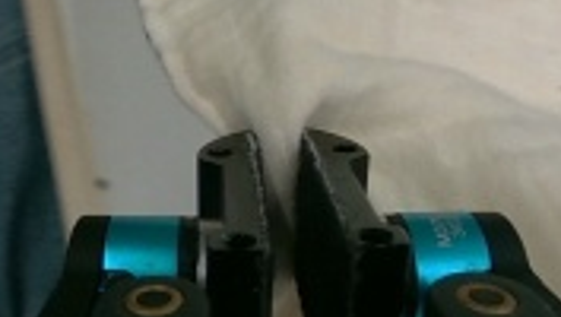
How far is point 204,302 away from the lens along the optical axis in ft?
0.222

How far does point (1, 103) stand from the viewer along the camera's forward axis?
30.4 cm

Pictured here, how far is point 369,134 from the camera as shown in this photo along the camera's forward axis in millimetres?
144

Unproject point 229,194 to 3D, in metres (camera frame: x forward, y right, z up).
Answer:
(0.088, -0.007, -0.005)

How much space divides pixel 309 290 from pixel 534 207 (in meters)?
0.075

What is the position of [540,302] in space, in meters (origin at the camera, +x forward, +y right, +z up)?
(0.071, 0.025, -0.014)

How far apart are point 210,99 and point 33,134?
0.196 metres

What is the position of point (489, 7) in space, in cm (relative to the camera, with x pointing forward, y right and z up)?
(18.7, 5.4, 3.9)

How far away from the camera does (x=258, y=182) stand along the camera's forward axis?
3.62 inches

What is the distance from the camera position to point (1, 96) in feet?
0.999

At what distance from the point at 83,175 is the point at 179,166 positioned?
0.026 m

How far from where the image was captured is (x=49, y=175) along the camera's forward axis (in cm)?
30.6

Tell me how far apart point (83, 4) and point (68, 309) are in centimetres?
16.5

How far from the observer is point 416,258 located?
0.267ft

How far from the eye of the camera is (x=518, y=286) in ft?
0.239

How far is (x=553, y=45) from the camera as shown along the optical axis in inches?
7.45
